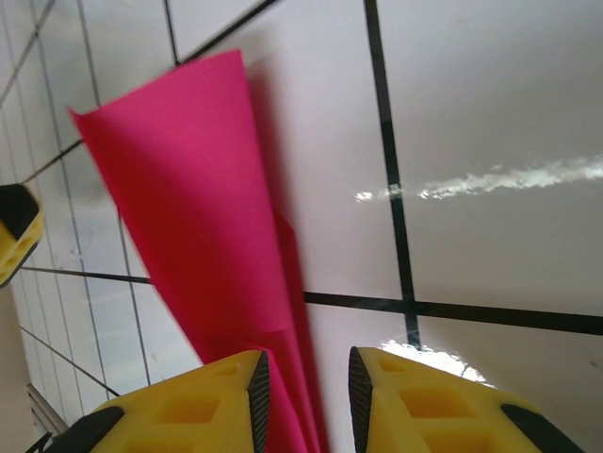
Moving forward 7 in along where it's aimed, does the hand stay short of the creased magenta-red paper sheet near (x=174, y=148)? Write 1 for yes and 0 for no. 0
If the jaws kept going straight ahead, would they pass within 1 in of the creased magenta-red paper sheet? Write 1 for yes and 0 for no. 0
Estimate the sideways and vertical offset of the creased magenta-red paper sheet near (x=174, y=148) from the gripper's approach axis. 2.0 in to the left, 1.5 in up
